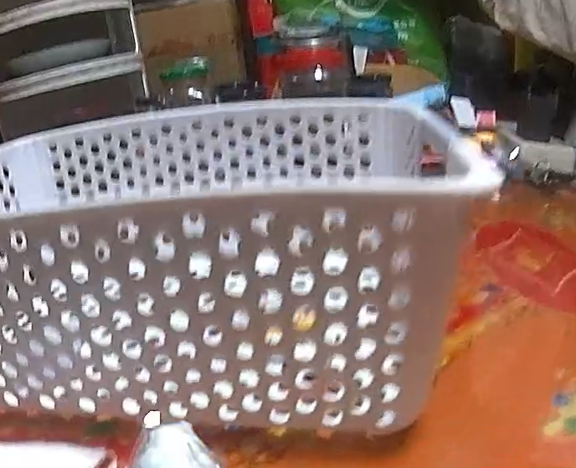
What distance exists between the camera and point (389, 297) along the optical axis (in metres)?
0.18

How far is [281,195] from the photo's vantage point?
0.527ft

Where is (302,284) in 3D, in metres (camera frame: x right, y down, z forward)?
(0.005, 0.017, 0.177)

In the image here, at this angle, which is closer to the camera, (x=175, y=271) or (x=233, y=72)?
(x=175, y=271)

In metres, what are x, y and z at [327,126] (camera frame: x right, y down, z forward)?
(0.029, -0.075, 0.352)

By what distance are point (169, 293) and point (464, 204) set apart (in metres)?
0.11

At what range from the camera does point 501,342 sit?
294 mm

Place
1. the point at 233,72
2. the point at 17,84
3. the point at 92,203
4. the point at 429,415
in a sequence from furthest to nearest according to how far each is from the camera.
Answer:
the point at 233,72, the point at 17,84, the point at 429,415, the point at 92,203

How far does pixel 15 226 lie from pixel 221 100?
1.575 feet

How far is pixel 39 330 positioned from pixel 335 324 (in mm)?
120

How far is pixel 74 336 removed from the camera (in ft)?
0.63

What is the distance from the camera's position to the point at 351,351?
0.19m

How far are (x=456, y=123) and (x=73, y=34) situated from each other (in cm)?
54.6

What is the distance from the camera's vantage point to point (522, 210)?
514 millimetres

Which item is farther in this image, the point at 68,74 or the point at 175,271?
the point at 68,74

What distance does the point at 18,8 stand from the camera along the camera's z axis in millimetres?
597

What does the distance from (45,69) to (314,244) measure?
65.2cm

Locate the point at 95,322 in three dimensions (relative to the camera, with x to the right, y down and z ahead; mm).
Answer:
(-75, 33, 189)

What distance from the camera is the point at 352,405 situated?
206mm

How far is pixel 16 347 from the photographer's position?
200 mm

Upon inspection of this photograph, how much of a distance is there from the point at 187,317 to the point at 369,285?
0.07 metres

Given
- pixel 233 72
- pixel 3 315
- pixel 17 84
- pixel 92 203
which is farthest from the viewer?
pixel 233 72

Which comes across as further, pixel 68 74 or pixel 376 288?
pixel 68 74
